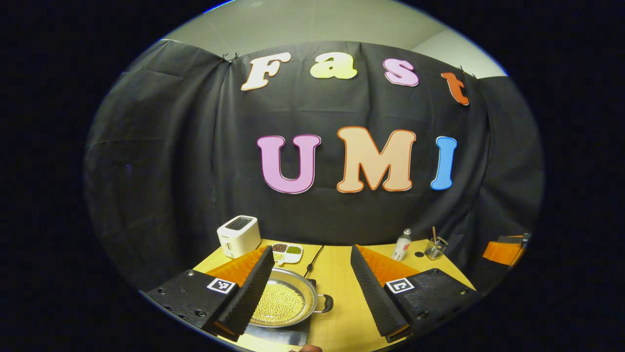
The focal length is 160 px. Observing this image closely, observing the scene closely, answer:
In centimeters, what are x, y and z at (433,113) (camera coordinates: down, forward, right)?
(-32.1, 45.9, 51.5)

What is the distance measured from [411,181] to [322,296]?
57.8 centimetres

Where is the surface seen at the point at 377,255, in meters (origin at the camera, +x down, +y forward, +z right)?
(0.069, 0.104, 0.052)

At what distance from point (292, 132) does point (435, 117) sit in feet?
2.065

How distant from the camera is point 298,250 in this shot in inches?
23.15

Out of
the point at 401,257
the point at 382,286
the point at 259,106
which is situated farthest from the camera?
the point at 259,106

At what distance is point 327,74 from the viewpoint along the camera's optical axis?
0.529m

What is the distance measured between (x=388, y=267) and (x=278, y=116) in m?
0.673

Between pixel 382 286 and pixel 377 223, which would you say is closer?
pixel 382 286

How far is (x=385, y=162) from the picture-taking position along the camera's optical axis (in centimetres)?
56.0

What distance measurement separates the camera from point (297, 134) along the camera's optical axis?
61.0 centimetres

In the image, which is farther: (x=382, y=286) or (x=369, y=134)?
(x=369, y=134)

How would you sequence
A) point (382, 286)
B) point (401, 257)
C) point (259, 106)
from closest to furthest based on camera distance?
point (382, 286) < point (401, 257) < point (259, 106)

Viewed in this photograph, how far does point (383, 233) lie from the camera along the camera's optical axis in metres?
0.644

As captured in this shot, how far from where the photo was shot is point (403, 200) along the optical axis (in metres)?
0.590

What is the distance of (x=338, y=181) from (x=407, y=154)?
31.2cm

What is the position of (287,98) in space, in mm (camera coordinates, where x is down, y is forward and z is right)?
(-405, 589, -114)

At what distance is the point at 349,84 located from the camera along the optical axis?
0.522 metres

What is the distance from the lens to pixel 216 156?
0.677 metres

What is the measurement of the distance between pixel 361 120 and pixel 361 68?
29.0 centimetres

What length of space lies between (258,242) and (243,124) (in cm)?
61.0

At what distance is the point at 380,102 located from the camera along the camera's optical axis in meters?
0.508
